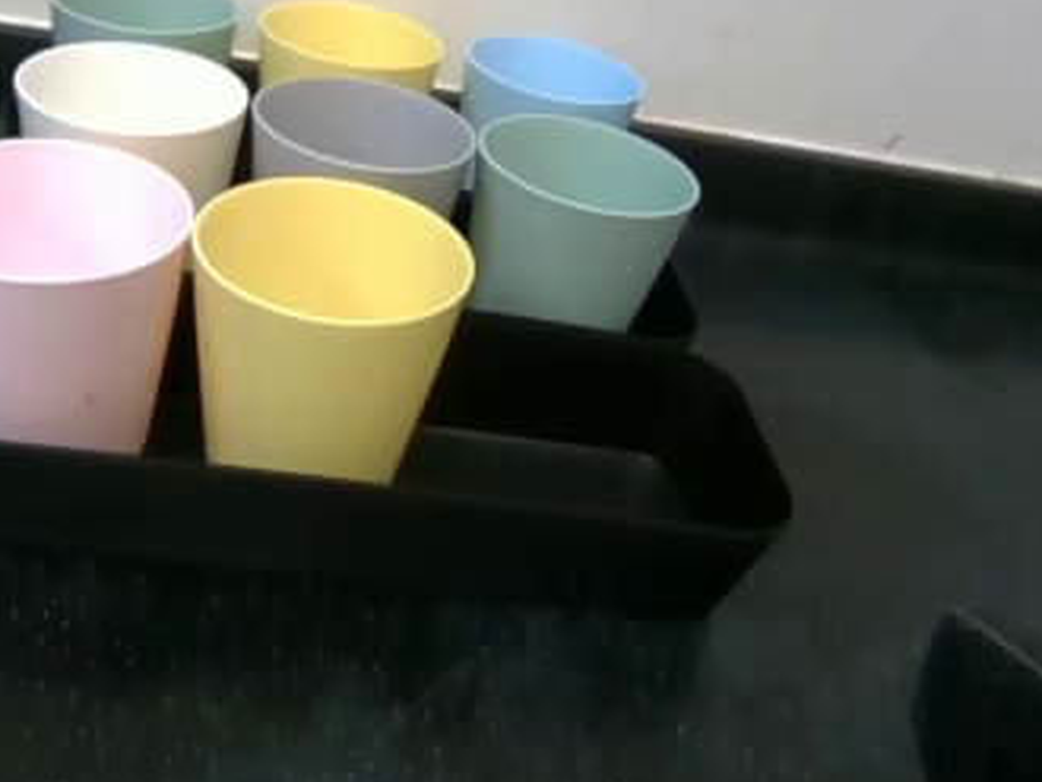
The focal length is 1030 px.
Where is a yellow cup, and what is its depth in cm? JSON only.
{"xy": [330, 264], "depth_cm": 30.6}
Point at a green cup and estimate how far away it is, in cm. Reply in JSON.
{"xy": [559, 207], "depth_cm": 32.2}
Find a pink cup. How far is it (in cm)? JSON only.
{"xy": [36, 223], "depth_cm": 29.4}
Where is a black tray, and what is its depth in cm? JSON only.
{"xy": [536, 441], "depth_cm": 35.4}
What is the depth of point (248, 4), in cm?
47.3
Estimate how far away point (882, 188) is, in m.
0.512
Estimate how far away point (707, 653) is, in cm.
29.3
